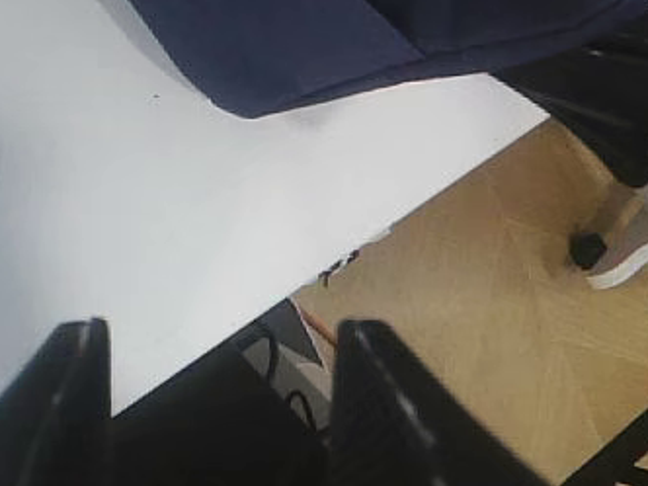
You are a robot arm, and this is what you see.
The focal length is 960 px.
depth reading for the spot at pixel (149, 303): 35.7 cm.
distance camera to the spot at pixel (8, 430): 8.9 cm.
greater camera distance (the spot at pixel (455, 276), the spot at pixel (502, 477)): The spot at pixel (455, 276).
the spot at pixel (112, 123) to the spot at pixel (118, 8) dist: 4.2 cm.
